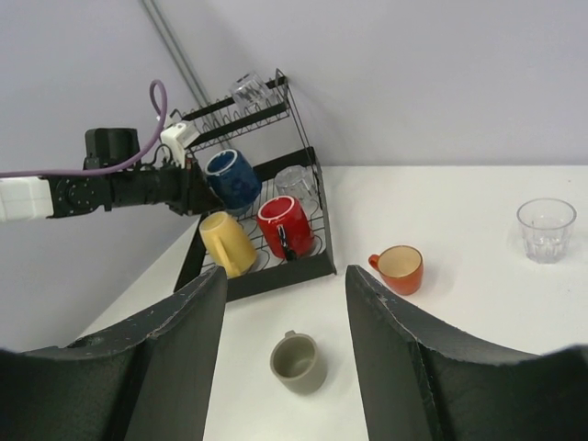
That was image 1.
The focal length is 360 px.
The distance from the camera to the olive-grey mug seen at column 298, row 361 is 50.0 centimeters.
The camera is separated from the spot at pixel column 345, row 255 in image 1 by 64.7 centimeters.
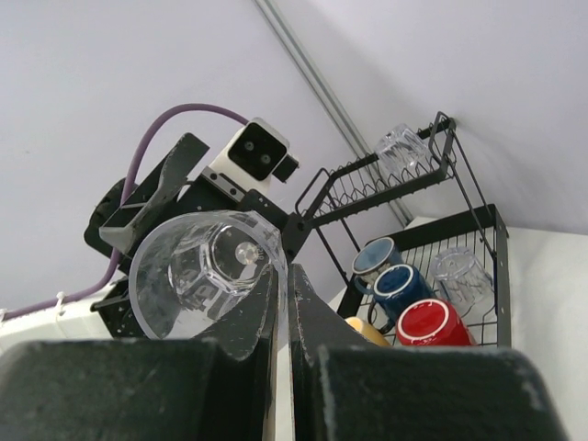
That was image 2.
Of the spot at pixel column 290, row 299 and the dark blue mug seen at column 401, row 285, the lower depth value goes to the spot at pixel column 290, row 299.
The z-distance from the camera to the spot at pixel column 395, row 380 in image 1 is 8.1 centimeters.
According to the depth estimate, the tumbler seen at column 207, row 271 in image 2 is 18.0 centimeters from the camera.
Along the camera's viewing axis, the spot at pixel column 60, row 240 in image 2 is 69.4 centimeters out.
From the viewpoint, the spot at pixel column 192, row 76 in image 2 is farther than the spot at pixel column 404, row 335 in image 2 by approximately 29.2 centimeters.
